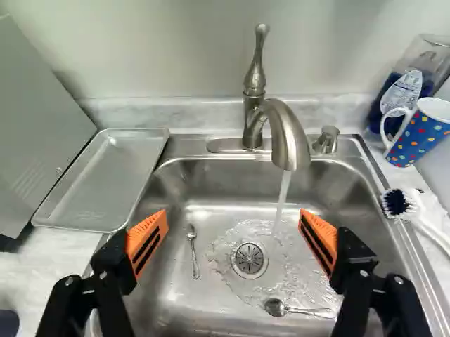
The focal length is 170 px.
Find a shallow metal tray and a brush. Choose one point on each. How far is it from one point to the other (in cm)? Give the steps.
Shallow metal tray: pixel (106, 178), depth ≈ 44.6 cm
Brush: pixel (401, 203), depth ≈ 31.5 cm
Offset in the image plane ≈ 66.3 cm
Depth offset = 44.6 - 31.5 = 13.1 cm
Total distance = √(offset in the image plane² + depth offset²) = √(66.3² + 13.1²) = 67.6 cm
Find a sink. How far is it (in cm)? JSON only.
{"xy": [345, 186], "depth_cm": 42.8}
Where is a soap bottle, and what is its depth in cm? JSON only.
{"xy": [404, 91], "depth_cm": 35.4}
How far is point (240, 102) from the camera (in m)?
0.47
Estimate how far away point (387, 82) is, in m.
0.38
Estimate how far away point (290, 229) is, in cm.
53.1
